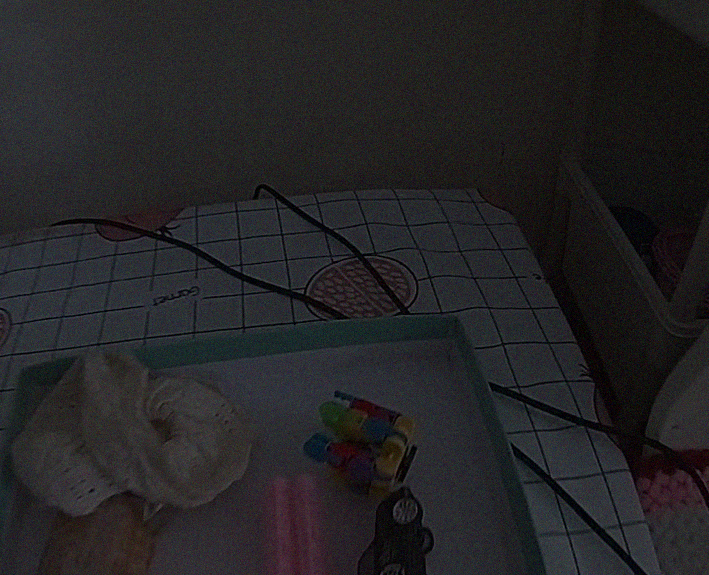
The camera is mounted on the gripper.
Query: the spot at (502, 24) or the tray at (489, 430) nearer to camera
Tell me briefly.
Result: The tray at (489, 430), it seems.
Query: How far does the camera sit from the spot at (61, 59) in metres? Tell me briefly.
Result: Roughly 0.415 meters.
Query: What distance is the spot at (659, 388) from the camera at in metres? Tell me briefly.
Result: Approximately 0.371 meters.
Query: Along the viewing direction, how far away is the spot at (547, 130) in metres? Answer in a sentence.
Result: Its depth is about 0.505 meters.
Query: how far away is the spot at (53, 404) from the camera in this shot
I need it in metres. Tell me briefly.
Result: Looks like 0.260 meters.
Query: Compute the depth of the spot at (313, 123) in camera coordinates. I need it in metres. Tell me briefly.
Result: 0.488 meters.
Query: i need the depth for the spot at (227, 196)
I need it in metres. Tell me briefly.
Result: Approximately 0.519 meters.
